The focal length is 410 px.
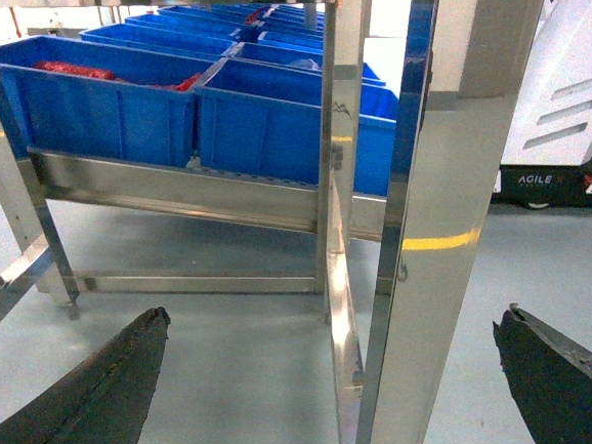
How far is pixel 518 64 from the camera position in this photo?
156mm

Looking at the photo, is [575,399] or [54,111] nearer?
[575,399]

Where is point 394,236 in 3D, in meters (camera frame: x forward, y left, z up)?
(0.201, -0.048, -0.007)

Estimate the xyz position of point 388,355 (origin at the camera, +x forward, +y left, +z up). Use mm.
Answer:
(238, -54, -78)

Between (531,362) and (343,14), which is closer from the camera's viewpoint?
(531,362)

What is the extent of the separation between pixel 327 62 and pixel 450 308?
1.929ft

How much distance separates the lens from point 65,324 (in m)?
0.885

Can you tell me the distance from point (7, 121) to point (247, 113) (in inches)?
16.45

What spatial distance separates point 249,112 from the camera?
32.59 inches

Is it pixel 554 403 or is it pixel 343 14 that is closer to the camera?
pixel 554 403

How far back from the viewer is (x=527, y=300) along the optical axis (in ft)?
3.178

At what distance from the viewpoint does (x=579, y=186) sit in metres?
1.308

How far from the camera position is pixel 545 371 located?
82 millimetres

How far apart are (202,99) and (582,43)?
41.00 inches

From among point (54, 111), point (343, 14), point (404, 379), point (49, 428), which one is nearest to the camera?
point (49, 428)

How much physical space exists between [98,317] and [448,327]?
874 mm

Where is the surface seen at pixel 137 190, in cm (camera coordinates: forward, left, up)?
(86.0, 33.3, 6.6)

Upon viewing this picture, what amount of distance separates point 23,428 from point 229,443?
2.245 ft

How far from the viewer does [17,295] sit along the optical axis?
709 mm

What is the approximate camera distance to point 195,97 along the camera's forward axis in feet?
2.701

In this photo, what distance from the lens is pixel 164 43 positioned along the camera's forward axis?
4.766 ft

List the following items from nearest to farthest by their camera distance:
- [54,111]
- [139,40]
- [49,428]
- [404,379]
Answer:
[49,428] < [404,379] < [54,111] < [139,40]

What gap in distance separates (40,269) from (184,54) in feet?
2.783
